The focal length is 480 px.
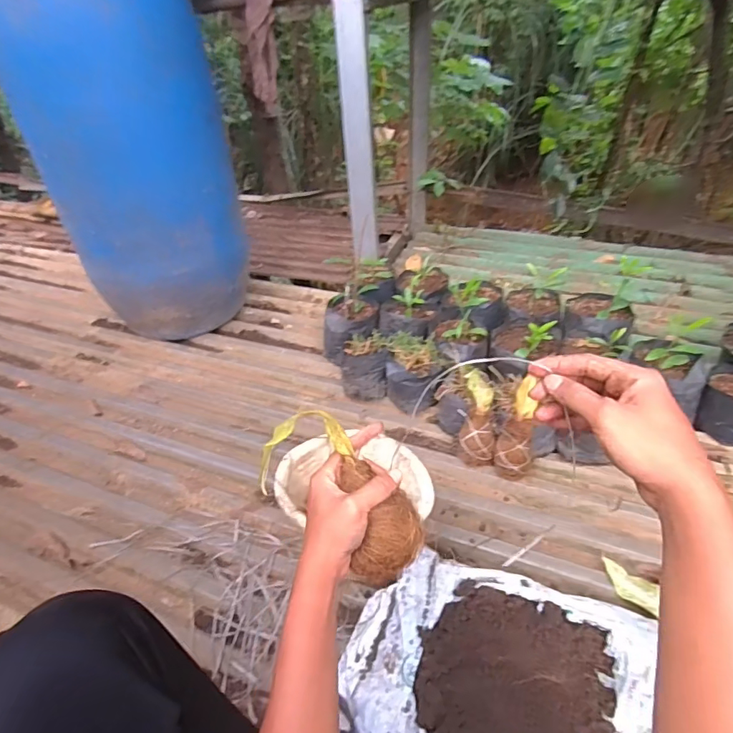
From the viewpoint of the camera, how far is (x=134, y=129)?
1.07 m

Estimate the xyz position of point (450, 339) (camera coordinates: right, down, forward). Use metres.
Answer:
(0.192, -0.061, 1.095)

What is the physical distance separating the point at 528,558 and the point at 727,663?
1.901 feet

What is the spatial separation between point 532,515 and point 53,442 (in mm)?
1071

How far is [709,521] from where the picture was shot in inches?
11.66

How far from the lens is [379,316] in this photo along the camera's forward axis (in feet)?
3.95

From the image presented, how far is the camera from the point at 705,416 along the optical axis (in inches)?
38.61

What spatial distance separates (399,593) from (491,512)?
0.26 metres

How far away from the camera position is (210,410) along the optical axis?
3.885 feet

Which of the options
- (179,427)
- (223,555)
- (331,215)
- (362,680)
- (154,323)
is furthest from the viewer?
(331,215)

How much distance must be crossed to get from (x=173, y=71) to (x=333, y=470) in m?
1.04

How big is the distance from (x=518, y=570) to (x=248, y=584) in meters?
0.46

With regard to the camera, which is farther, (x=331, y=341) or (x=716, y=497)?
(x=331, y=341)

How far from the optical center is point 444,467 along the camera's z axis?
3.320 feet

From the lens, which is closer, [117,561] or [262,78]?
[117,561]

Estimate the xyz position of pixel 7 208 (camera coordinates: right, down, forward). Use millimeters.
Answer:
(-1676, -737, 2245)

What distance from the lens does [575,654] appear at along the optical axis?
2.160ft

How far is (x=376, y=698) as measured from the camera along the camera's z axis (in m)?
0.65

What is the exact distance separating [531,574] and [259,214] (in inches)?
69.61

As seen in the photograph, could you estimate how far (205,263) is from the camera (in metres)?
1.28

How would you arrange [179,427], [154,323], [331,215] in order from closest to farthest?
[179,427]
[154,323]
[331,215]

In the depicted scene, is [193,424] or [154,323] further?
[154,323]

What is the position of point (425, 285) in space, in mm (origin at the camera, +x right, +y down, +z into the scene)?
(161, -222, 1314)
